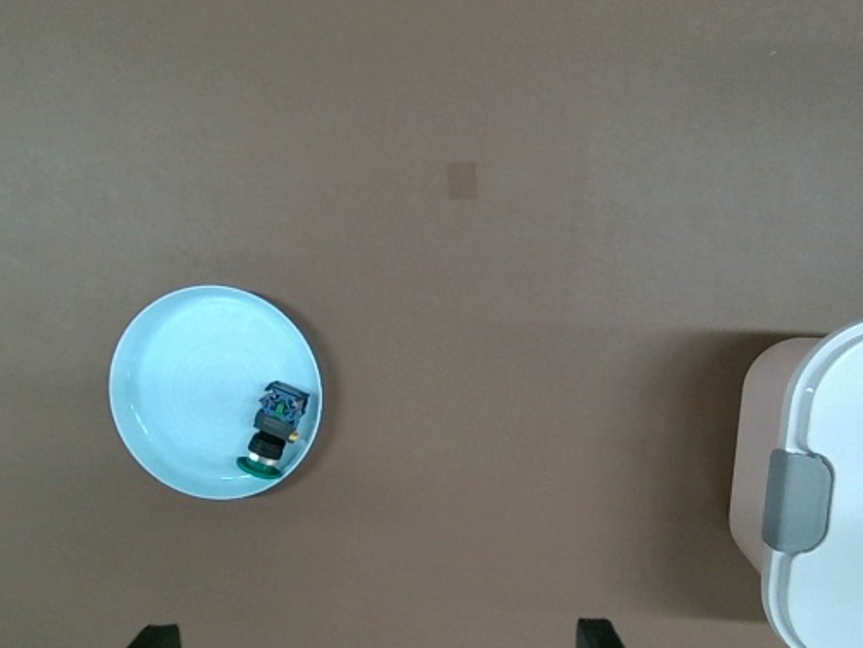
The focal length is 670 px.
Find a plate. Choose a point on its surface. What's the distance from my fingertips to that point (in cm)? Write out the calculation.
Where the fingertips would meet: at (383, 634), depth ≈ 16.4 cm
Plate: at (197, 361), depth ≈ 58.3 cm
Ahead = object depth - fingertip depth = 58.3 - 16.4 = 41.9 cm
Right of the fingertips ≈ -18.9 cm
Down from the fingertips ≈ -8.0 cm
Straight-line distance = √(ahead² + right² + down²) = √(41.9² + (-18.9)² + (-8.0)²) = 46.7 cm
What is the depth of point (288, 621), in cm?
61.5
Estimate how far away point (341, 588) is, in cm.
60.8
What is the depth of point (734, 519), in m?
0.554
